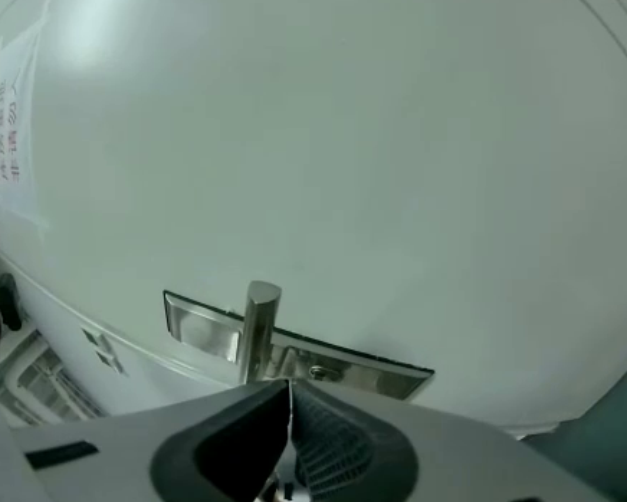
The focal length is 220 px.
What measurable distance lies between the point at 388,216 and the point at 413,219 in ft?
0.071

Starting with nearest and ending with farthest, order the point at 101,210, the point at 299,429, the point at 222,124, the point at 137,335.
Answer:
the point at 299,429, the point at 222,124, the point at 101,210, the point at 137,335

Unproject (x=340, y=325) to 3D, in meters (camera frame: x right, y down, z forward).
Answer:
(0.030, 0.081, 0.229)

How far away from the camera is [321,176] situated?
0.175m

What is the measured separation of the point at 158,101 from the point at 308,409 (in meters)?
0.264

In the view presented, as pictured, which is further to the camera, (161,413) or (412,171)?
(412,171)

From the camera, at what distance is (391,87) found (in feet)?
0.467

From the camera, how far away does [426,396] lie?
0.264 m

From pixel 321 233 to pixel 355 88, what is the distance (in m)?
0.120

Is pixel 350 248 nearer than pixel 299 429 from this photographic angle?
No

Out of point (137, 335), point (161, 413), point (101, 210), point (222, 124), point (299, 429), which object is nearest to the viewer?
point (161, 413)

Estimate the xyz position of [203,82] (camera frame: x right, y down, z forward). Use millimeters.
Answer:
(-88, -146, 149)

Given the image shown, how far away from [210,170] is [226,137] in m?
0.033

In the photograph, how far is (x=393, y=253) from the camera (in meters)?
0.193

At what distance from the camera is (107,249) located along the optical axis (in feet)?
0.749

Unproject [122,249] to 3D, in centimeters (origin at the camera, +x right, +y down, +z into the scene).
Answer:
(-24.8, -0.8, 22.4)

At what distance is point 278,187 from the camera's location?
0.181 meters

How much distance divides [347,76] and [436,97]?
0.068 metres

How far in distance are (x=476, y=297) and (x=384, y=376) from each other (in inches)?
5.66

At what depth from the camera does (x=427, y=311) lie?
0.694ft

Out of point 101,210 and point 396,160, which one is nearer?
point 396,160

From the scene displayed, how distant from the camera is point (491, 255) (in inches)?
7.16

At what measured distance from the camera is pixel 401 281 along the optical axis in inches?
7.95
